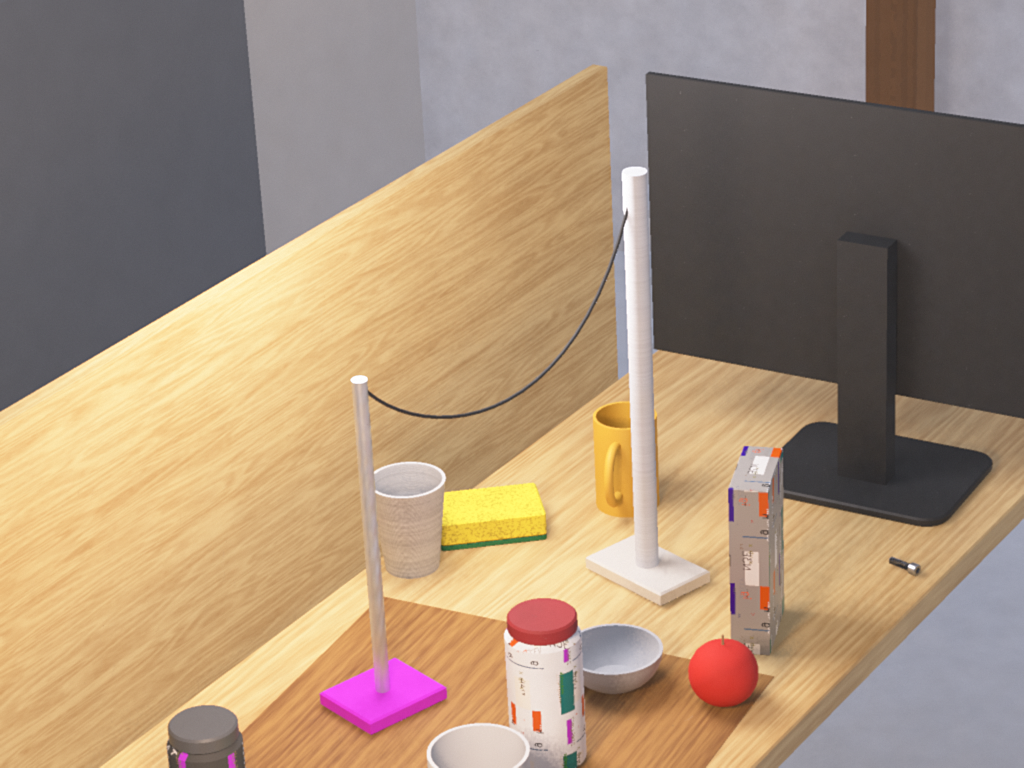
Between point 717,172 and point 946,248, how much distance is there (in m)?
0.259

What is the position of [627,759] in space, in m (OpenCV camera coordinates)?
(0.104, 0.339, 2.711)

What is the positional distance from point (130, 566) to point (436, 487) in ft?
1.030

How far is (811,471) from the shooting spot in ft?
10.441

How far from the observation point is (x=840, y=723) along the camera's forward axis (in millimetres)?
4029

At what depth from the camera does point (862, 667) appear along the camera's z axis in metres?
2.858

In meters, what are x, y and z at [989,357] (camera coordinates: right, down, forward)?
(0.486, -0.027, 3.053)

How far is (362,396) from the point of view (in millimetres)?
2674

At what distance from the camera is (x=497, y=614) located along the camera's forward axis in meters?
2.960

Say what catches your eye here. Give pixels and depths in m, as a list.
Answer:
- jar (546, 681): 2.642 m
- bolt (907, 566): 2.991 m

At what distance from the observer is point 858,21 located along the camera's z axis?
16.862 feet

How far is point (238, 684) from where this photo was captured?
2.863m

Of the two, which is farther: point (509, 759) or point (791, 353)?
point (791, 353)

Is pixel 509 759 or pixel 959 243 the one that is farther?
pixel 959 243

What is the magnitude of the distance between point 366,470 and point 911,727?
151.4 centimetres

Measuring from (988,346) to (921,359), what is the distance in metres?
0.078

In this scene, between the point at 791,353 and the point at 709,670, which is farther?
the point at 791,353

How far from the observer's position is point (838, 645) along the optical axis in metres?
2.876
